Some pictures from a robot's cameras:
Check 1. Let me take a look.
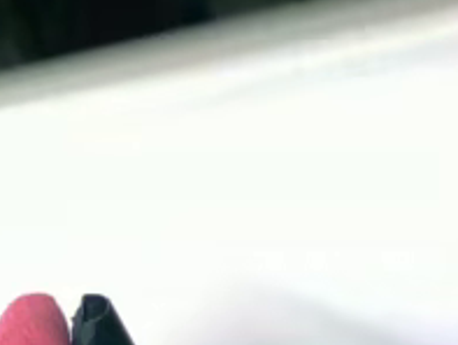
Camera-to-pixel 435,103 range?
19.4 in
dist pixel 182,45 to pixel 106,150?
3.3 in
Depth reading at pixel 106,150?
18.6 in
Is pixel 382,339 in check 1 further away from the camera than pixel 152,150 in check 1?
Yes
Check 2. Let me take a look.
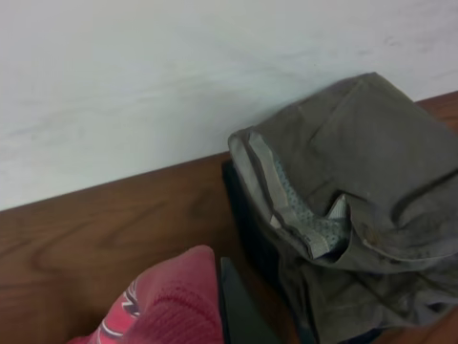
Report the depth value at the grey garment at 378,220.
13.5 in
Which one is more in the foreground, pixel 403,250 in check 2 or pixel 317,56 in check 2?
Pixel 403,250 in check 2
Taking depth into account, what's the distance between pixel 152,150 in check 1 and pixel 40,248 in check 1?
4.0 in
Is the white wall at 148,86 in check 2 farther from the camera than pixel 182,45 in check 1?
No
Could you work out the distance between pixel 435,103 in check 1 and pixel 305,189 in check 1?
3.7 in
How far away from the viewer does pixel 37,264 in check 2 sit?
16.7 in
